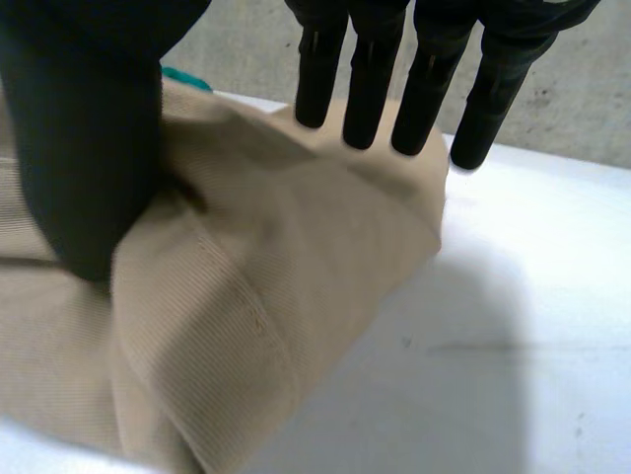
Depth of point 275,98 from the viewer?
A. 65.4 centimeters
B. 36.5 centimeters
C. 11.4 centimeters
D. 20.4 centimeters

A

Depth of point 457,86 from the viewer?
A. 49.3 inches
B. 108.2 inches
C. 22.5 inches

C

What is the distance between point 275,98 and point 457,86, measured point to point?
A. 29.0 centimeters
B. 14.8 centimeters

A

